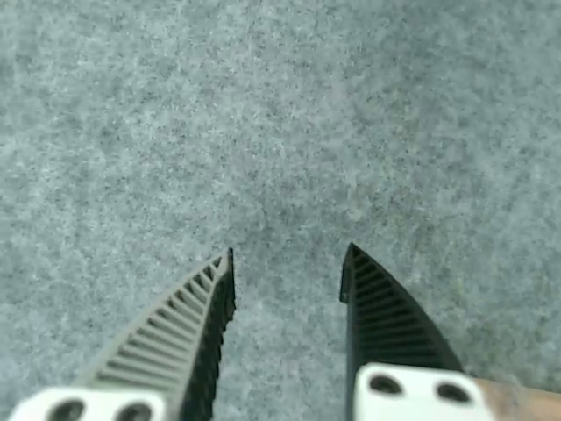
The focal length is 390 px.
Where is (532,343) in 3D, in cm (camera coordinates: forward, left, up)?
(16.4, -10.5, -5.5)

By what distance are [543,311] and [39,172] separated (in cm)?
21.0

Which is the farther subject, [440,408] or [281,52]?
[281,52]

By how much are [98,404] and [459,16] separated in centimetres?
18.3

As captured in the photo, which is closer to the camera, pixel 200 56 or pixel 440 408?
pixel 440 408

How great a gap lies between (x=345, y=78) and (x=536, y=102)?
0.266 feet

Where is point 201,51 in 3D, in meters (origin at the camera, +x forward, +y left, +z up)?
(0.158, 0.031, 0.063)

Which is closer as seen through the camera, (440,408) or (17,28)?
(440,408)

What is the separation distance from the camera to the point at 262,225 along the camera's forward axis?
158 mm

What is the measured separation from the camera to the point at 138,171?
0.155m

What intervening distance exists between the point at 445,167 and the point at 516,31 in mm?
65

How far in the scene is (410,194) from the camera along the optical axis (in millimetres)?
162

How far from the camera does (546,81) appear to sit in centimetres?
16.7

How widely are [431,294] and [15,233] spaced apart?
16.5 centimetres

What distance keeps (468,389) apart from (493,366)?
113mm

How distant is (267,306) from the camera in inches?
6.21

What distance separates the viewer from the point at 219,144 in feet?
0.517

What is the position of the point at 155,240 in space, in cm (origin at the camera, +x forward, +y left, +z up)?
(15.4, 4.8, -1.2)

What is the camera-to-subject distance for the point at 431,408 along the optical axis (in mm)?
65

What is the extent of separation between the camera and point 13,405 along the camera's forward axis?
0.151 m

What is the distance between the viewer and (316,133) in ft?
0.526
